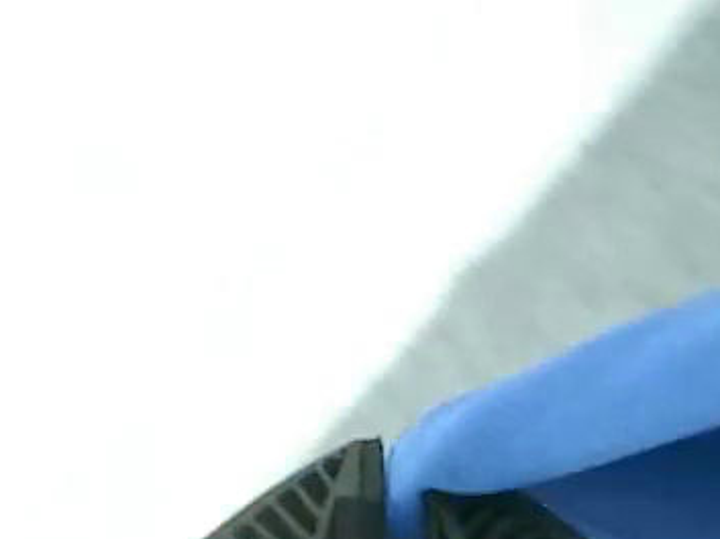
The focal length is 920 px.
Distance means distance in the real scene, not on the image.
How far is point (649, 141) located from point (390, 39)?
0.16 meters

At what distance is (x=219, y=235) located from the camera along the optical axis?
1.766ft

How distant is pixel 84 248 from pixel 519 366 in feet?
0.82

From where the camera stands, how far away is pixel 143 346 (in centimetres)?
56.9

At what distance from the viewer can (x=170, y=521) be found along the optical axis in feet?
2.16

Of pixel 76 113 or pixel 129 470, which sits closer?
pixel 76 113

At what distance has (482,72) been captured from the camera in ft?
1.70

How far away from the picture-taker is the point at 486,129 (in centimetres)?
53.9

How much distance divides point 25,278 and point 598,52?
0.35 metres

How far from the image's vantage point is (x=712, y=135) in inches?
18.97

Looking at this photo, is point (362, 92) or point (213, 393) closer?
point (362, 92)

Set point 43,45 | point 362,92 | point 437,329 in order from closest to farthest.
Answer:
point 43,45
point 362,92
point 437,329

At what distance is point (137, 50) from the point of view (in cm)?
47.1

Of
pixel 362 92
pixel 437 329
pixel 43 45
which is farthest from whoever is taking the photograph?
pixel 437 329

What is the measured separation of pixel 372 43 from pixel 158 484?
333 mm

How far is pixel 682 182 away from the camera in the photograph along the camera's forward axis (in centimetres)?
48.4

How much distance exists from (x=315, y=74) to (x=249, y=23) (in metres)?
0.04

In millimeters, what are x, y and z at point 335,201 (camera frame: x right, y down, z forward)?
(-14, -40, 543)

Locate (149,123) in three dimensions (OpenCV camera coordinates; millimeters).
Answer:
(-108, -75, 492)

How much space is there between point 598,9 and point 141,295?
1.009ft

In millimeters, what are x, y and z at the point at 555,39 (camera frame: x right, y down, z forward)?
(110, -129, 517)

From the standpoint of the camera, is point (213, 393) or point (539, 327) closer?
point (539, 327)

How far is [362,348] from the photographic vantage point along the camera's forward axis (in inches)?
24.00
